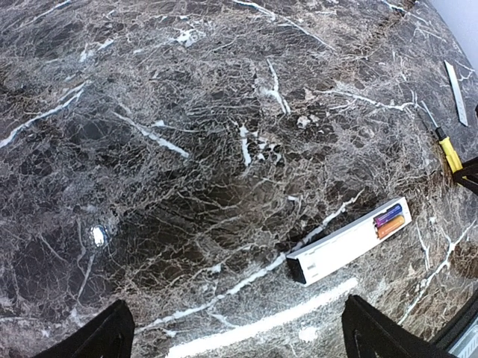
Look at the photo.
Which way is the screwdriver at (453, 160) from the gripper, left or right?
right
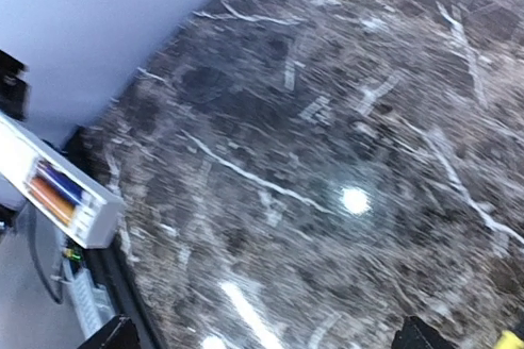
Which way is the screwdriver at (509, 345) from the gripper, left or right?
right
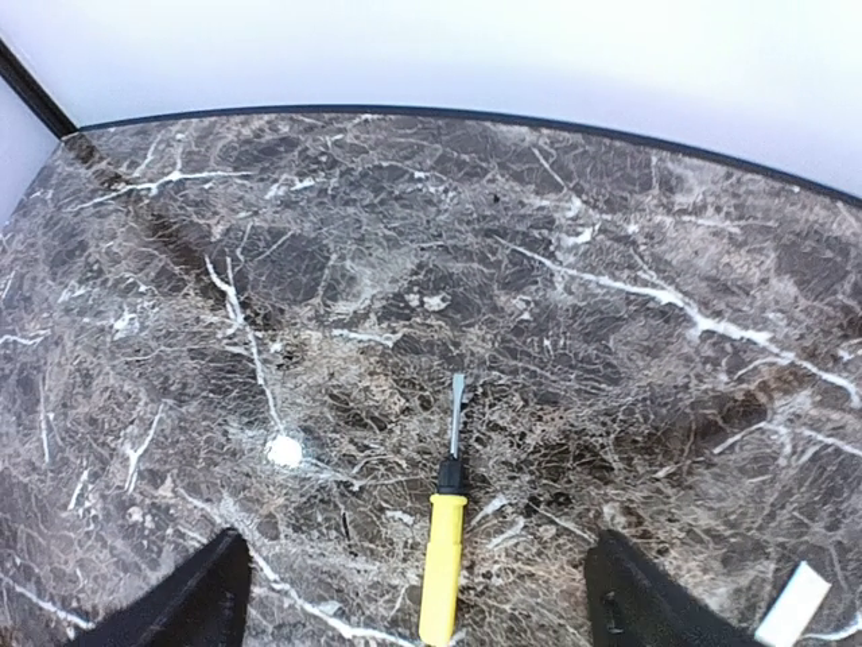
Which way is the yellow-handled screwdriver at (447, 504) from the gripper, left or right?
right
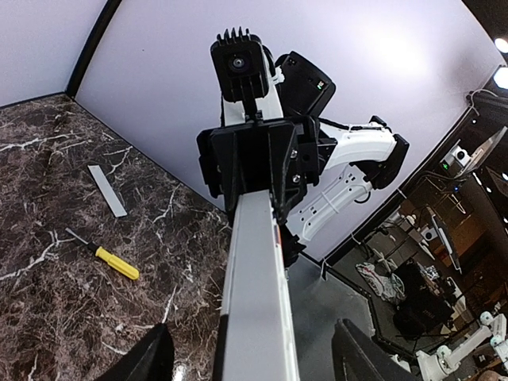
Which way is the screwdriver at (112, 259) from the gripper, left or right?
left
